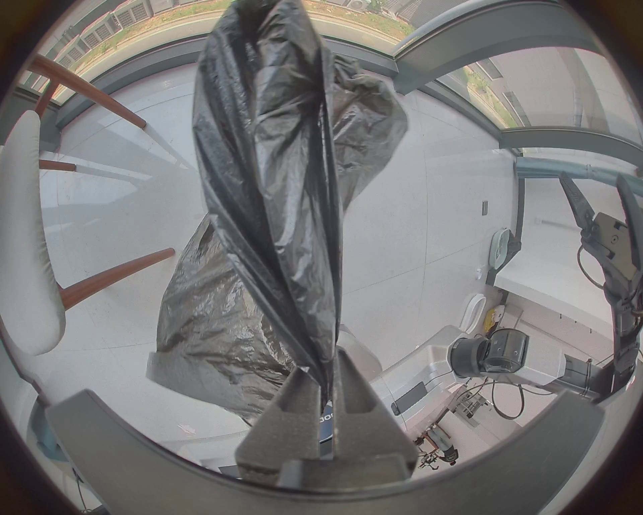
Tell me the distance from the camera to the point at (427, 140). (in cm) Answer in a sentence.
The point at (427, 140) is at a depth of 67.8 centimeters.
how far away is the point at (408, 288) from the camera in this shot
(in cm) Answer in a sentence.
Looking through the camera, the point at (408, 288) is about 86.4 centimeters away.
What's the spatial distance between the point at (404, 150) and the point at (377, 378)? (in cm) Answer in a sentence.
The point at (404, 150) and the point at (377, 378) sit about 82.6 centimeters from each other.
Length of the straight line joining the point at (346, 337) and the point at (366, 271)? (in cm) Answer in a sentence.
Taking depth into account, the point at (346, 337) and the point at (366, 271) are 31.7 centimeters apart.
